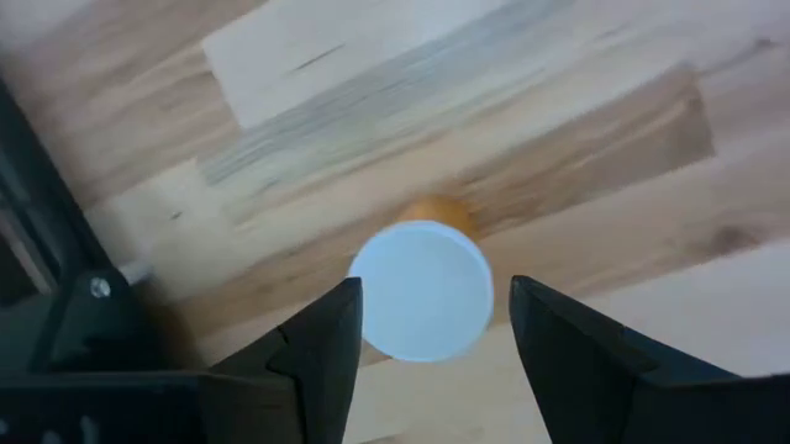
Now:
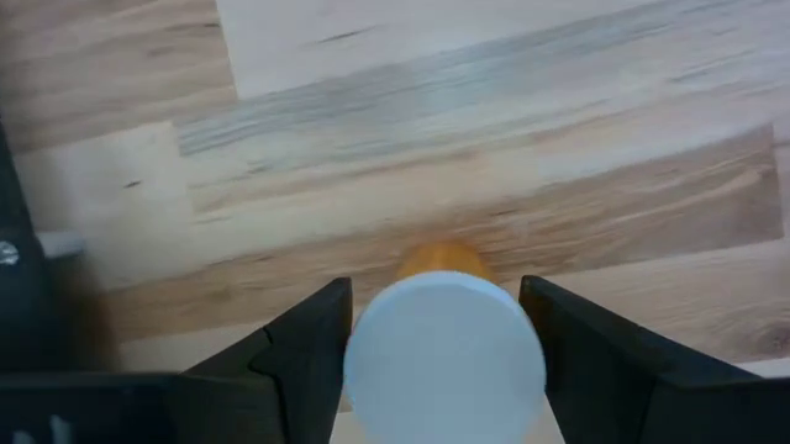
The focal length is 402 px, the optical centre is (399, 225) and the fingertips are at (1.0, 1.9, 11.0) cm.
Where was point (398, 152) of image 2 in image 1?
[378, 147]
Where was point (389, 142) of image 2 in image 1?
[370, 140]
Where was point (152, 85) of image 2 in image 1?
[173, 133]
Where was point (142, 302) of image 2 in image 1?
[207, 304]
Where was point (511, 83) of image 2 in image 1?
[464, 67]
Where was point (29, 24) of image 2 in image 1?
[66, 104]
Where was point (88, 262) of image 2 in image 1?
[159, 281]
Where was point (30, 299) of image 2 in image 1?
[126, 317]
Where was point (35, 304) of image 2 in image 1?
[130, 320]
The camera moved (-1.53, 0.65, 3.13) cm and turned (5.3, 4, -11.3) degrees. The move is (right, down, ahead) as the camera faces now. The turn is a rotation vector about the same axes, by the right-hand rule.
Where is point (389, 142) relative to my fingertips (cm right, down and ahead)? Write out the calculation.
Match in image 1: (370, 140)
Lens distortion: small
Corrected for the turn = (370, 140) rotated by (-5.3, -4, 11.3) degrees = (356, 171)
Disparity in x = 356 - 389 = -33 px
Pixels from centre = 356 - 399 = -43 px
Depth = (focal length * move right - pixels from centre * move ahead) / disparity = (402 * (-1.53) - (-43) * 3.13) / (-33) = (-615.06 - (-134.59)) / (-33) = -480.47 / (-33) = 14.6 cm
Right of the camera = (x - centre x) * depth / focal length = (389 - 399) * 14.6 / 402 = -0.4 cm
Down from the camera = (y - centre y) * depth / focal length = (142 - 225) * 14.6 / 402 = -3.0 cm
Offset = (right, down, depth) - fingertips = (-0.4, -3.0, 14.6) - (1.0, 1.9, 11.0) = (-1.4, -4.9, 3.6) cm
Would closing now pinch that exact spot? no
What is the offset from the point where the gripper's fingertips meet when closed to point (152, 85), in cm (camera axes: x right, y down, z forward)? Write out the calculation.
Match in image 1: (173, 133)
Lens distortion: small
Corrected for the turn = (173, 133) rotated by (-5.3, -4, 11.3) degrees = (160, 123)
Disparity in y = 123 - 85 = 38 px
Pixels from centre = 123 - 225 = -102 px
Depth = (focal length * move down - pixels from centre * move ahead) / disparity = (402 * 0.65 - (-102) * 3.13) / 38 = (261.3 - (-319.26)) / 38 = 580.56 / 38 = 15.3 cm
Right of the camera = (x - centre x) * depth / focal length = (152 - 399) * 15.3 / 402 = -9.4 cm
Down from the camera = (y - centre y) * depth / focal length = (85 - 225) * 15.3 / 402 = -5.3 cm
Offset = (right, down, depth) - fingertips = (-9.4, -5.3, 15.3) - (1.0, 1.9, 11.0) = (-10.4, -7.2, 4.3) cm
Would closing now pinch that exact spot? no
